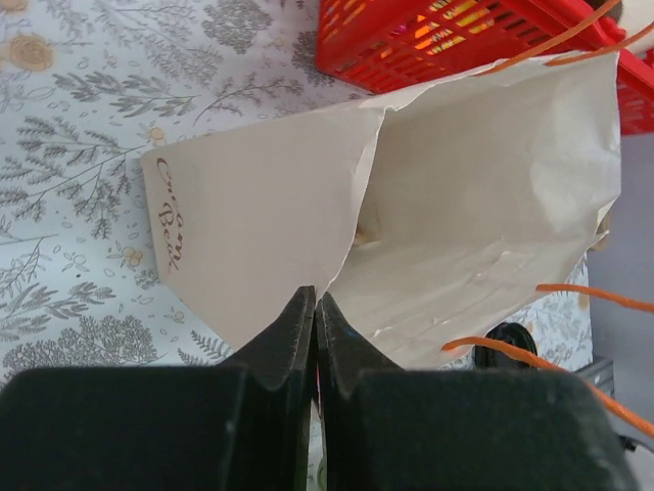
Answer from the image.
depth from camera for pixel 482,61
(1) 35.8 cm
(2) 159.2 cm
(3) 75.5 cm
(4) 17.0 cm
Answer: 1
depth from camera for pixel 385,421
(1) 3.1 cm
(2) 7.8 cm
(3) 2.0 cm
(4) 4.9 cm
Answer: 1
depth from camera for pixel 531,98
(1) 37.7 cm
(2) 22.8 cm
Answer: 2
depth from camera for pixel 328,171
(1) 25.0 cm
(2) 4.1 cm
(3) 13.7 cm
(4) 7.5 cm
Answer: 3
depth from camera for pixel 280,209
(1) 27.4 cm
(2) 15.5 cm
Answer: 2
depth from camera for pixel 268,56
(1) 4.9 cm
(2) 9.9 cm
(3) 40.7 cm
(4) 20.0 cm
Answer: 3
